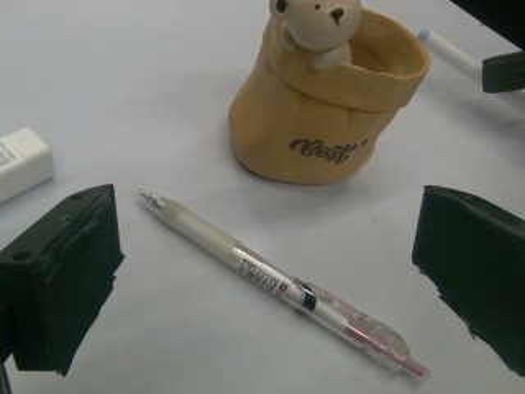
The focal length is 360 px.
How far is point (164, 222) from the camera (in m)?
0.17
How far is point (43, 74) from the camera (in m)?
0.22
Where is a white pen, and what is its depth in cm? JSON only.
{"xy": [373, 337], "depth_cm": 15.0}
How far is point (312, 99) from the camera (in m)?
0.16
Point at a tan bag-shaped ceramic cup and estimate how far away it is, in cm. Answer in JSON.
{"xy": [310, 115], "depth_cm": 16.4}
